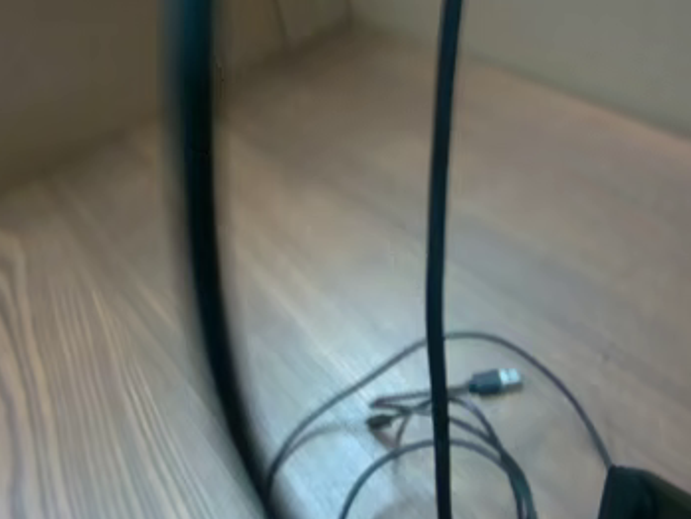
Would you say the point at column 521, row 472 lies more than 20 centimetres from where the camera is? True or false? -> True.
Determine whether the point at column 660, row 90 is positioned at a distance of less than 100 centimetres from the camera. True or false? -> True.
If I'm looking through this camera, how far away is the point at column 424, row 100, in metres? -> About 0.728 metres.
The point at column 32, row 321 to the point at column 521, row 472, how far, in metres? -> Around 0.450 metres, point to point.
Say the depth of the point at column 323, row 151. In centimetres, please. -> It's about 69.3 centimetres away.
